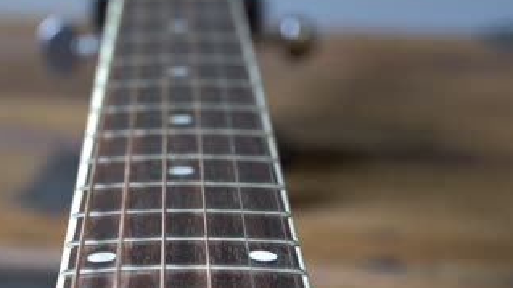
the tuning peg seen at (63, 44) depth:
59.3 cm.
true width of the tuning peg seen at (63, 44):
2.2 cm.
